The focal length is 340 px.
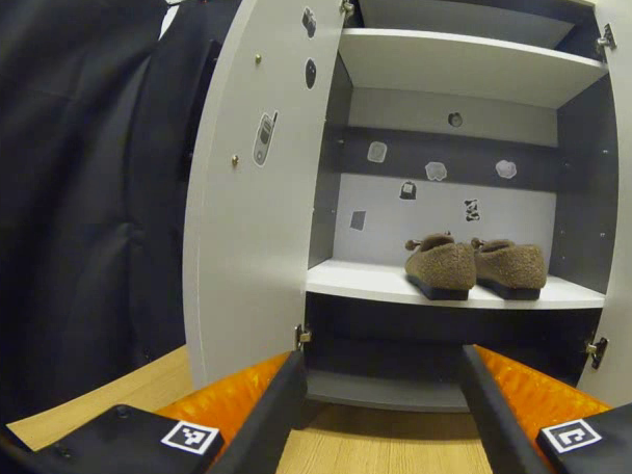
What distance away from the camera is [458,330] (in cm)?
64.6

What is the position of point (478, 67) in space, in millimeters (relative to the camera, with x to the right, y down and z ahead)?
(279, -344, 468)

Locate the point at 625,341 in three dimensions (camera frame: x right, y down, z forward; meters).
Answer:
(0.401, 0.183, 0.284)

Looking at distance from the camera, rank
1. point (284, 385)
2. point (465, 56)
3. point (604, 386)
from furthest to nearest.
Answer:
point (465, 56)
point (604, 386)
point (284, 385)

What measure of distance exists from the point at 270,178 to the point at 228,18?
101.4cm

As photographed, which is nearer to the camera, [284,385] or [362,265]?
[284,385]

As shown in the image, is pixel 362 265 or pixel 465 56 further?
pixel 362 265

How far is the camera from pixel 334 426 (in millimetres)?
545

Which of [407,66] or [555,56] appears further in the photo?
[407,66]

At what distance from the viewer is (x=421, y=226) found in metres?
0.688

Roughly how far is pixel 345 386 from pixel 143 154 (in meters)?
0.880

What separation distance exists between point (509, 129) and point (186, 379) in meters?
1.023

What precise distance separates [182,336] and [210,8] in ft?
4.249

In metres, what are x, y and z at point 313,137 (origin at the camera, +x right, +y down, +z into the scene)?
(-0.007, -0.149, 0.425)

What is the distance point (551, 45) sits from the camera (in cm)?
49.0

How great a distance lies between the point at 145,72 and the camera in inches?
33.44

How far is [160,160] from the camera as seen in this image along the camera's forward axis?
922 millimetres

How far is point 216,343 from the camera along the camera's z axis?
25.0 centimetres

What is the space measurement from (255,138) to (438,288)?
11.80 inches

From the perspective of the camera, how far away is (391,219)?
0.703 m

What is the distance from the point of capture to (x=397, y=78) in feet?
1.917

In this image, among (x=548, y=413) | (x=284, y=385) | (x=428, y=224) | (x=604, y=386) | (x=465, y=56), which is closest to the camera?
(x=548, y=413)

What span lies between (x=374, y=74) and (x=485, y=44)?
24.6 centimetres
